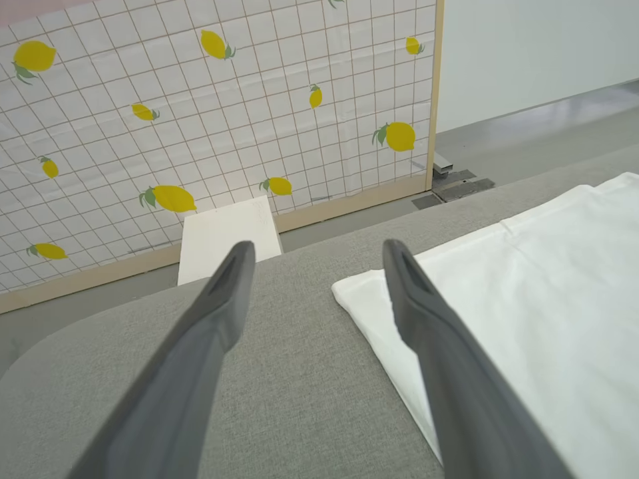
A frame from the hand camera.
Query: Is the point at (313, 211) nearer the camera than the white box near (226, 233), or is it the reverse?
Options: the white box near (226, 233) | the point at (313, 211)
Result: the white box near (226, 233)
Query: Compare the depth of the lemon wall near (146, 132) and the point at (185, 197). Which is farther?
Options: the lemon wall near (146, 132) | the point at (185, 197)
Result: the point at (185, 197)
Query: The point at (592, 336) vs the point at (187, 122): is the first one nearer the camera?
Options: No | Yes
Result: Yes
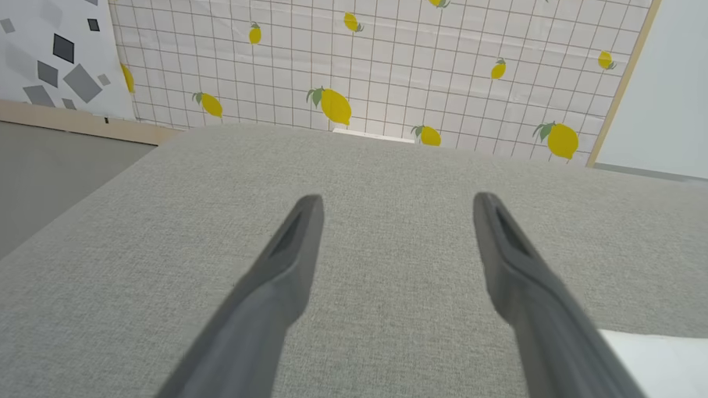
Query: Is the point at (25, 355) nearer the camera than the point at (382, 16), or is it the reverse?
Options: the point at (25, 355) | the point at (382, 16)
Result: the point at (25, 355)
Query: Compare the depth of the point at (657, 165) and the point at (236, 190). Which is farther?
Options: the point at (657, 165) | the point at (236, 190)
Result: the point at (657, 165)
Query: The point at (279, 245) vs the point at (296, 134): is the first one nearer the camera?
Options: Yes | No
Result: Yes
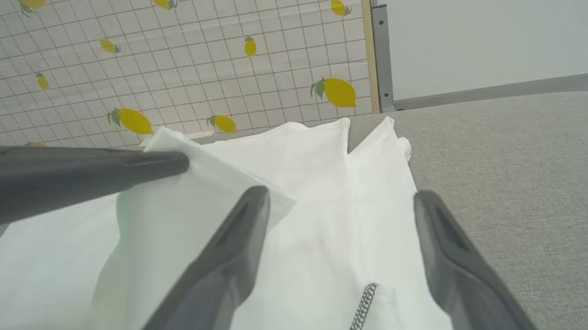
Query: Compare the depth of the point at (51, 265) and the point at (193, 83). Which is farther?
Options: the point at (193, 83) | the point at (51, 265)
Result: the point at (193, 83)
